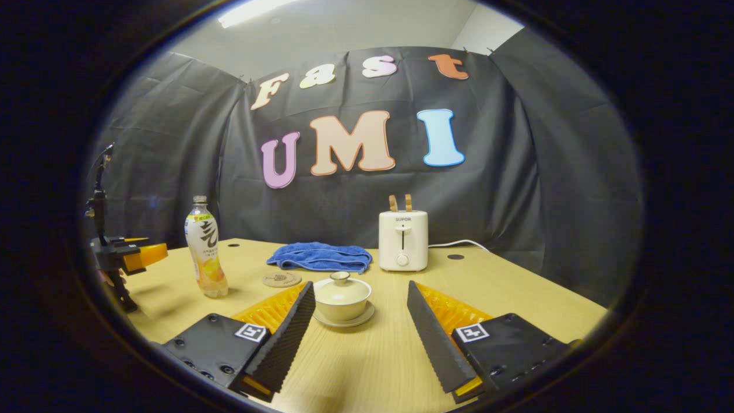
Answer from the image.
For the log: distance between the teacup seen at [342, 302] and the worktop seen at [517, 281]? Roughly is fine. 0.37 metres.
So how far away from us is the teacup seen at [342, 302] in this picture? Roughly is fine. 0.20 metres.
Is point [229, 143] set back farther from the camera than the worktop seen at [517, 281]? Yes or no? Yes.
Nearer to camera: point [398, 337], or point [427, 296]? Point [427, 296].
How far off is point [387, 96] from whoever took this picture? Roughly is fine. 0.78 metres.
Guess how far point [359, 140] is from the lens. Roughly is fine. 0.79 metres.
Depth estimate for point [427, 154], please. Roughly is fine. 0.73 metres.
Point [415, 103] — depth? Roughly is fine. 0.75 metres.
